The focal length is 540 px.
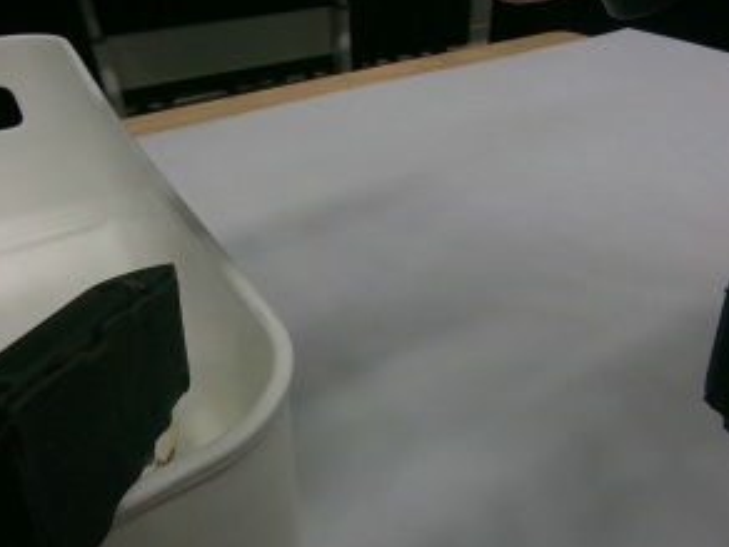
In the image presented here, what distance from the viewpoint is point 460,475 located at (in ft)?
0.600

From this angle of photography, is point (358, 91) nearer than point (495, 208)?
No

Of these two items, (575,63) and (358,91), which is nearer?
(358,91)

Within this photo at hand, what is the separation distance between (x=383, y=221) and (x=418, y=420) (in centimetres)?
14.0

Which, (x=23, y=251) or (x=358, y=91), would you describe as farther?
(x=358, y=91)

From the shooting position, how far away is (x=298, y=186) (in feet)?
1.138

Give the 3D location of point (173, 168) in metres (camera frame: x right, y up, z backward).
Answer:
(-0.128, 0.071, -0.372)

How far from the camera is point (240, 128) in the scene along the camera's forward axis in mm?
424

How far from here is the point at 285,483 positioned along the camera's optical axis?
10.5cm

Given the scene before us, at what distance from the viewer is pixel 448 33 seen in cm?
199.8

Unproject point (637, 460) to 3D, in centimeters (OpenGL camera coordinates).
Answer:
(9.6, -6.6, -18.4)

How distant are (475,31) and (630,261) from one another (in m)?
2.015

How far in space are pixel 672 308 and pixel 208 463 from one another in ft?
0.767

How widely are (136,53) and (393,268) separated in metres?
1.631

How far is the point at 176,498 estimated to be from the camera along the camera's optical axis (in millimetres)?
75

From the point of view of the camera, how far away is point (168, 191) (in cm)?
14.7

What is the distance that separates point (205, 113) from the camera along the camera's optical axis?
1.659 feet

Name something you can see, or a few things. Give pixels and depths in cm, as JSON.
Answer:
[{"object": "tray", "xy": [28, 208], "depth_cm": 30.2}]
